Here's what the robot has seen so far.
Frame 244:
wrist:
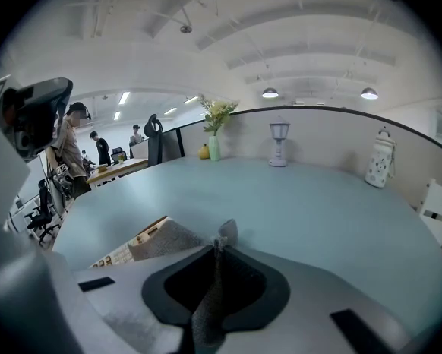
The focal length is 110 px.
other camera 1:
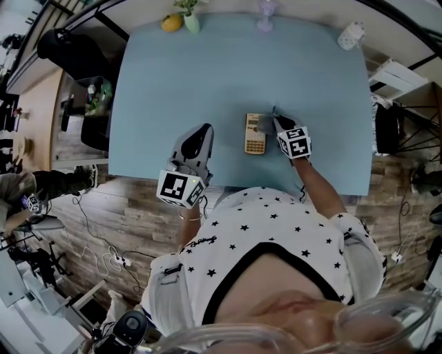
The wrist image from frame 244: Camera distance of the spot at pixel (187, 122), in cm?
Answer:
513.3 cm
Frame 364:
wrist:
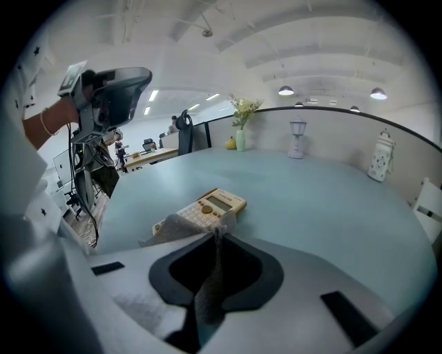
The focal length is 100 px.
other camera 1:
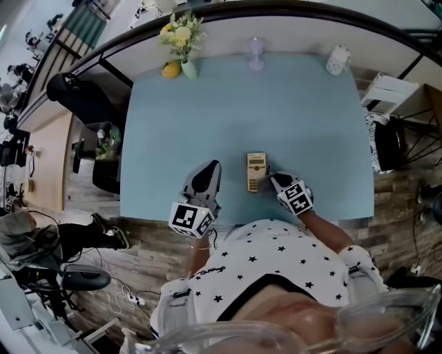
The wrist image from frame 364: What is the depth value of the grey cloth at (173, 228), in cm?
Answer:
12.7 cm
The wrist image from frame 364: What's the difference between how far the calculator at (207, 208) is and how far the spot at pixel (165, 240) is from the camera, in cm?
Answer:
4.2 cm
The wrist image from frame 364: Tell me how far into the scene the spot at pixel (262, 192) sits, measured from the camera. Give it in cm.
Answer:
21.8 cm
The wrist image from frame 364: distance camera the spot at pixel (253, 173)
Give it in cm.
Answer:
31.5 cm
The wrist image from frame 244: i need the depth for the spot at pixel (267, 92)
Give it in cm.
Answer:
299.3 cm
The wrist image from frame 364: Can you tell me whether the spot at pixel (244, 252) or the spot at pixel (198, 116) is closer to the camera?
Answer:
the spot at pixel (244, 252)
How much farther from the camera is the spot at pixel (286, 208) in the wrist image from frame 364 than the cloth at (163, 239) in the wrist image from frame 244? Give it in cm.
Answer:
4.2 cm
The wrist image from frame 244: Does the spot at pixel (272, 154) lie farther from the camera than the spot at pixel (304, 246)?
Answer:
yep
